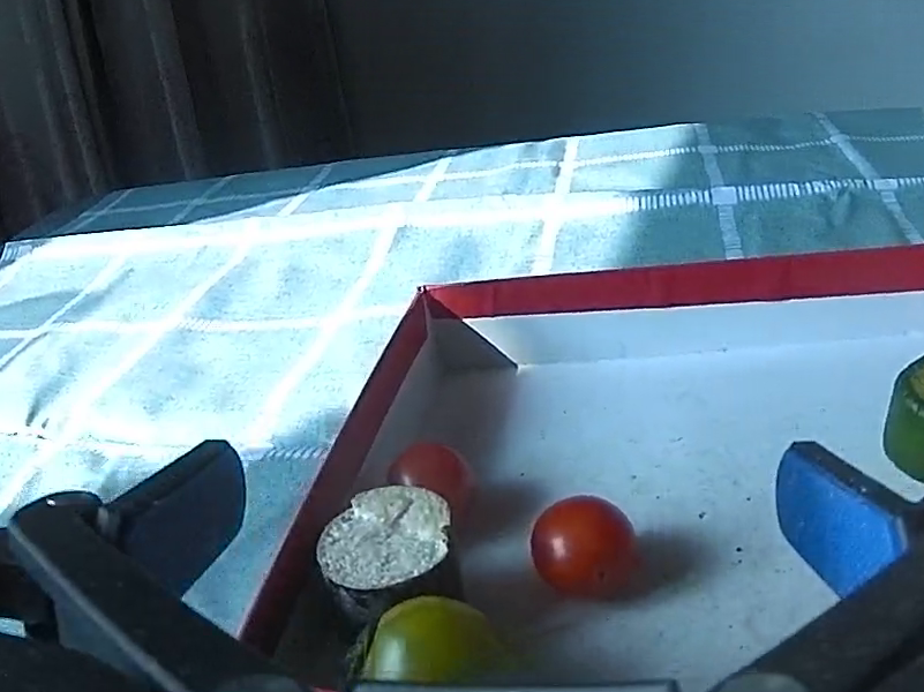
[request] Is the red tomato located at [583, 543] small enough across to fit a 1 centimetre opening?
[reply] No.
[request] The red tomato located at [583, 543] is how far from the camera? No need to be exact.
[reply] 20 centimetres.
